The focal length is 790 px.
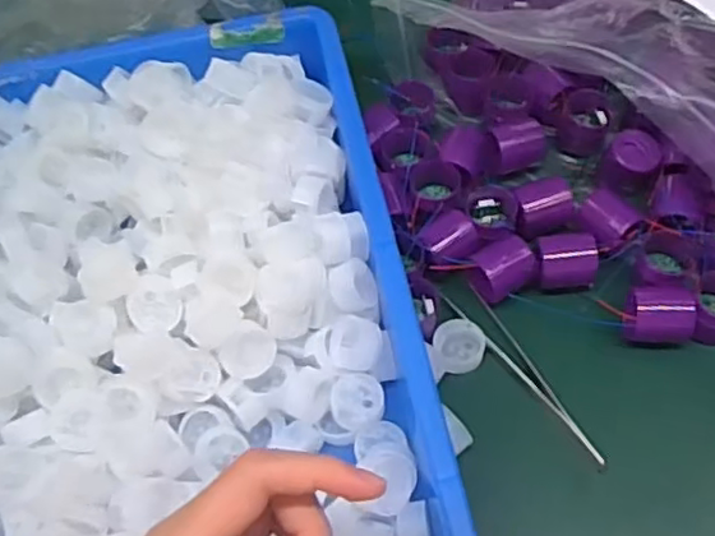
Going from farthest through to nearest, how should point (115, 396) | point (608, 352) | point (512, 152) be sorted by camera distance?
point (512, 152) → point (608, 352) → point (115, 396)

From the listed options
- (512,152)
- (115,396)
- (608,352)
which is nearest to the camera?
(115,396)

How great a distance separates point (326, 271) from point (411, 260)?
5.9 cm

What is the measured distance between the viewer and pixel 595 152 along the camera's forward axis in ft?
1.580

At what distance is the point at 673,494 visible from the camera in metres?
0.380

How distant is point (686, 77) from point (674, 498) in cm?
20.3

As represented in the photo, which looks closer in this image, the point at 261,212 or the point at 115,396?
the point at 115,396

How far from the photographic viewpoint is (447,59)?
1.671 ft

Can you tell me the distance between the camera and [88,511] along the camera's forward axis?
1.128 feet

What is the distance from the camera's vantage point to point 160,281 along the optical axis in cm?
40.0

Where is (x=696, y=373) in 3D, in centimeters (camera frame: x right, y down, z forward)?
(18.1, 5.6, 41.0)

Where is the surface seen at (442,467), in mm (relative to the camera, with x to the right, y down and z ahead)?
(37, 86, 332)

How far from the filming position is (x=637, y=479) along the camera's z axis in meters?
0.384

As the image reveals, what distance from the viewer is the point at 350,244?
0.404m

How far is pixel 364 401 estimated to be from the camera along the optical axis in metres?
0.385

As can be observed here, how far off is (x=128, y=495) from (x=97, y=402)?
0.162ft

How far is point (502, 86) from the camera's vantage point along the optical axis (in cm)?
49.8

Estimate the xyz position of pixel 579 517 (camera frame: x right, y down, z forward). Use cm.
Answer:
(10.9, 12.2, 37.6)

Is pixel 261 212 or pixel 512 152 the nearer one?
pixel 261 212

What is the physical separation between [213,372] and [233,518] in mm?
138

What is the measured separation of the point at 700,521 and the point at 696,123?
19.0 cm

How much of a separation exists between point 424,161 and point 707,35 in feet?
0.530
